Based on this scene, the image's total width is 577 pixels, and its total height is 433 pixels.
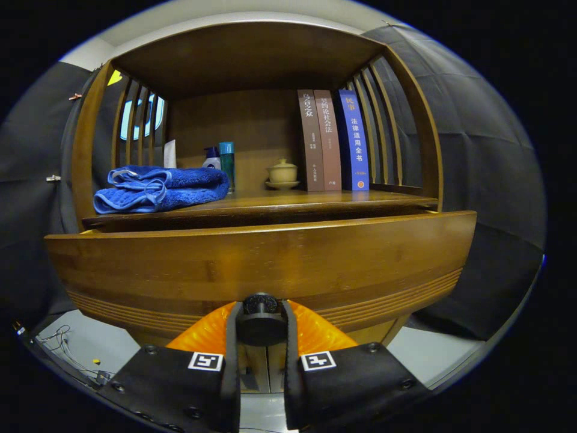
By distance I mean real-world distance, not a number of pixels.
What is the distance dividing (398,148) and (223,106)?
49.1 cm

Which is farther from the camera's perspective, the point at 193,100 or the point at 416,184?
the point at 416,184

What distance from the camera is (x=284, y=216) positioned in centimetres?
20.4

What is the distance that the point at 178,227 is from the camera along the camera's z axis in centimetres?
19.6

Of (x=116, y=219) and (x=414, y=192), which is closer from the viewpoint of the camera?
(x=116, y=219)

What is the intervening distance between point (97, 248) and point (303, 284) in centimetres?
19.4

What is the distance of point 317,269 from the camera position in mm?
150

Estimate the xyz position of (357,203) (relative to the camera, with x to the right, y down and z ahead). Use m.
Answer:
(0.079, -0.017, 0.215)

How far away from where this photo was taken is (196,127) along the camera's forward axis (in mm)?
482

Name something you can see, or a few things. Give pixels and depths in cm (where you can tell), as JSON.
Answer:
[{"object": "countertop", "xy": [296, 201]}, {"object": "towel", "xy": [160, 189]}, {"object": "drawer", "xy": [259, 264], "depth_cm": 14.2}, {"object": "knob", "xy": [261, 319], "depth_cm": 10.7}]

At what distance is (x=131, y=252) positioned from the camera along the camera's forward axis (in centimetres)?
12.3

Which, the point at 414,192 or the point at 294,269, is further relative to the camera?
the point at 414,192

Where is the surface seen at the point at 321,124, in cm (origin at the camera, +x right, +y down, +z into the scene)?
(7.5, -22.5, 37.5)

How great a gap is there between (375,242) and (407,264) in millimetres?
54

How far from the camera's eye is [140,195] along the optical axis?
190mm

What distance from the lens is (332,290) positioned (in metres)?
0.155

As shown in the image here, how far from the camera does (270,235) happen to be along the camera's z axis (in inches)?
5.54

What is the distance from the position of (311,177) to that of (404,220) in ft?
0.878
